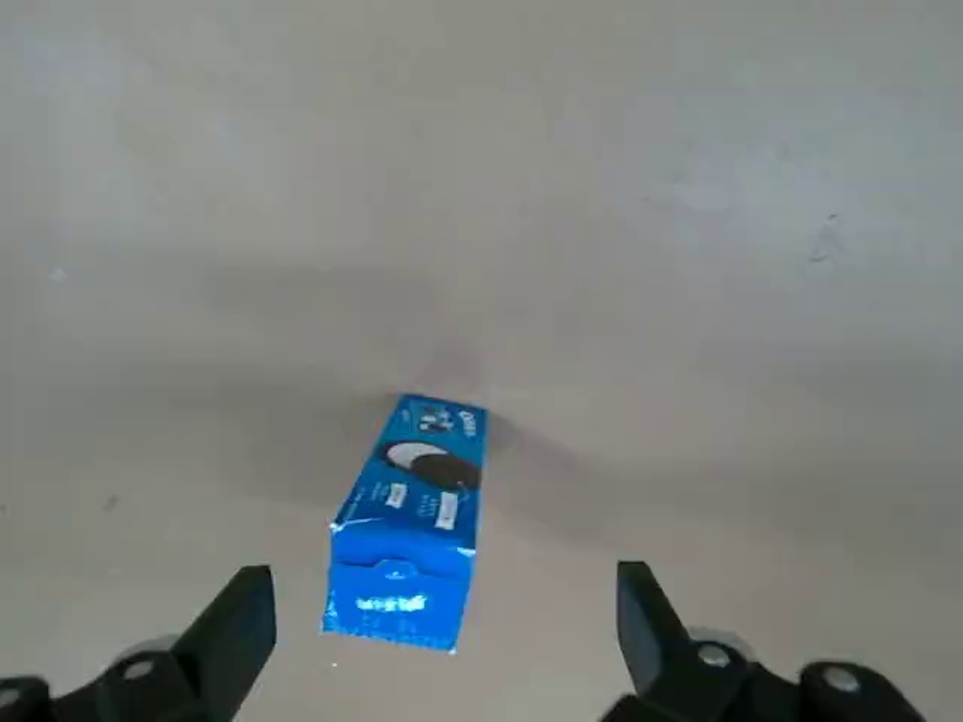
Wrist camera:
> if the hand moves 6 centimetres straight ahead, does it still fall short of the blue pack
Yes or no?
Yes
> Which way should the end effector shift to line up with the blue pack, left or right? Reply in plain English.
It's left for the blue pack.
